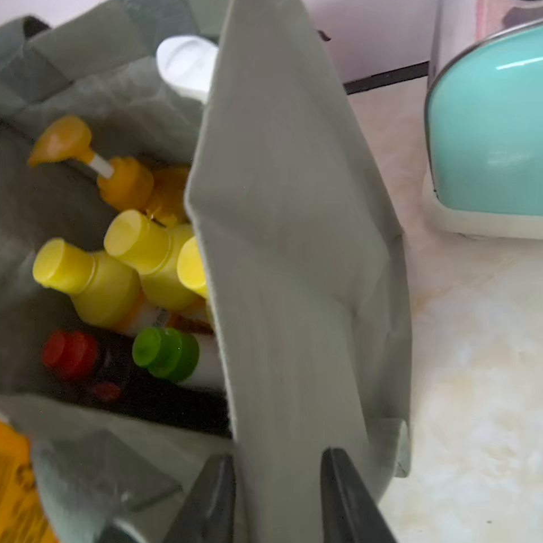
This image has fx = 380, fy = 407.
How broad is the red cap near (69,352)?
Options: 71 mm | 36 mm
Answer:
36 mm
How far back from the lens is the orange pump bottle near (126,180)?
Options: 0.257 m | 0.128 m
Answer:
0.257 m
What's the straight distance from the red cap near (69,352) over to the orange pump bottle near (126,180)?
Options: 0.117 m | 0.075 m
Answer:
0.117 m
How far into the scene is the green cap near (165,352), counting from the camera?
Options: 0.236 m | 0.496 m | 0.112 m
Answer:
0.236 m
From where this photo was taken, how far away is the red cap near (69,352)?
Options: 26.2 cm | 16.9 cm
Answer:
26.2 cm
